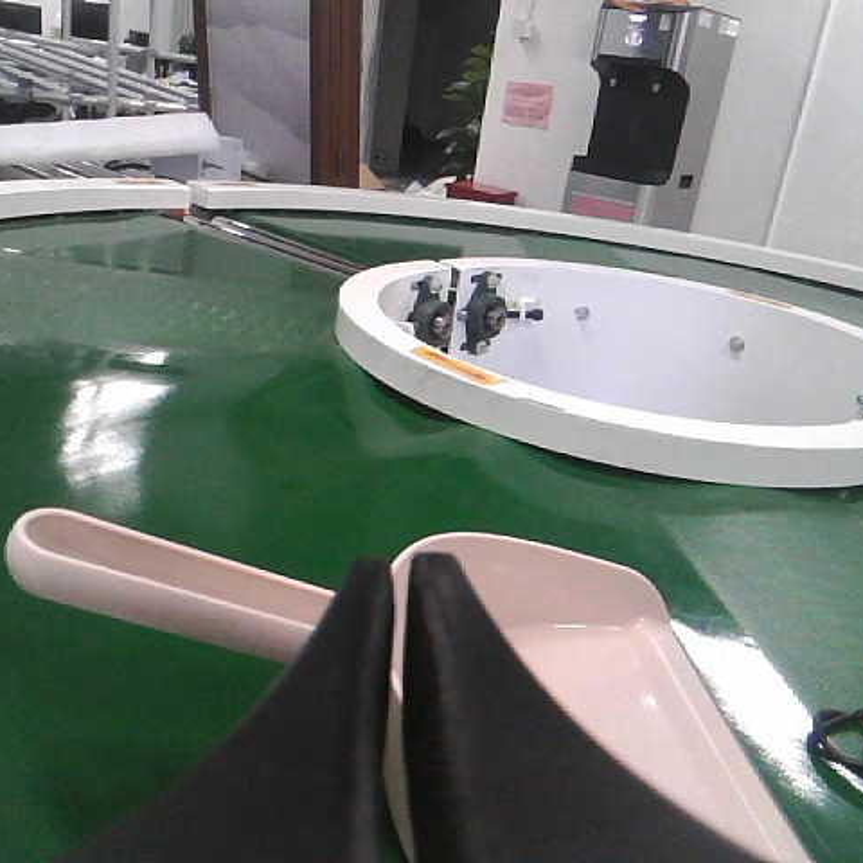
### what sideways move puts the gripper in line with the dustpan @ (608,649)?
10.2 cm right, roughly.

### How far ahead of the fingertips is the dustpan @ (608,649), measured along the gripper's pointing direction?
24.2 cm or so.

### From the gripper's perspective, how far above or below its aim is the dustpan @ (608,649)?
Nudge it 19.6 cm down.

